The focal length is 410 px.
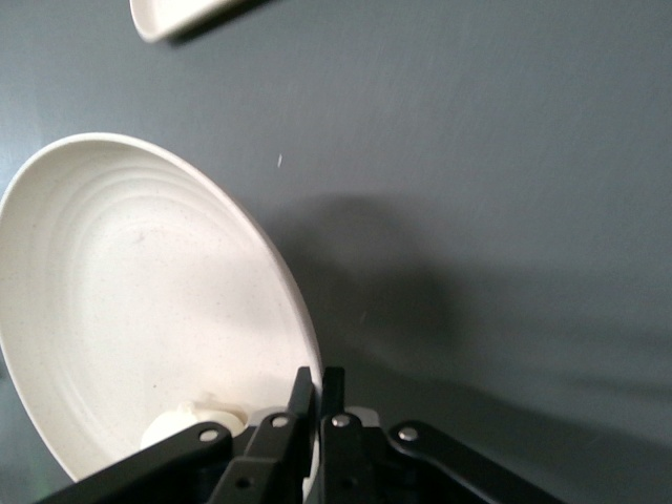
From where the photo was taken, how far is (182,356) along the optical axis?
22.6 centimetres

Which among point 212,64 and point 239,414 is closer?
point 239,414

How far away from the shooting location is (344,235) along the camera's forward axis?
0.697 ft

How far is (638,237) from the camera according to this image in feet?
0.446

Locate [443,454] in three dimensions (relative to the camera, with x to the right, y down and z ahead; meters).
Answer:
(0.027, 0.051, 0.102)

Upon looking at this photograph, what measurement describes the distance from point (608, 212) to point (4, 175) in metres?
0.703

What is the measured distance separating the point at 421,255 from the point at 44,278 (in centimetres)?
22.3

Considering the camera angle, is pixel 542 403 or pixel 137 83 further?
pixel 137 83

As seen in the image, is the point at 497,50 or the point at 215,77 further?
the point at 215,77

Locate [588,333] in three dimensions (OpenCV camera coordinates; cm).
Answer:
(9.2, 2.9, 14.9)

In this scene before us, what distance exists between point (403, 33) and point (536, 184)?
89mm

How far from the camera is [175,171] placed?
0.196 meters

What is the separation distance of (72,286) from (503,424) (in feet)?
0.820

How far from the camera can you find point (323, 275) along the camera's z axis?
0.739ft

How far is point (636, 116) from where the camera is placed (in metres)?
0.133

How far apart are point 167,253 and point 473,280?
158 millimetres

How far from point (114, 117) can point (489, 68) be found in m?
0.323

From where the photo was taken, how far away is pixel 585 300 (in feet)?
0.486

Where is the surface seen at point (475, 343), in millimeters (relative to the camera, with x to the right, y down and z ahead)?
(59, 39, 176)

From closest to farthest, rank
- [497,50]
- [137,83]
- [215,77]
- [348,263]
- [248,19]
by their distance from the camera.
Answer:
[497,50], [348,263], [248,19], [215,77], [137,83]

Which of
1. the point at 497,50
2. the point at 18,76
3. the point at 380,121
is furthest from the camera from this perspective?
the point at 18,76

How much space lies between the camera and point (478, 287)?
0.172 m

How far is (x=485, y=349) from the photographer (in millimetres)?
173
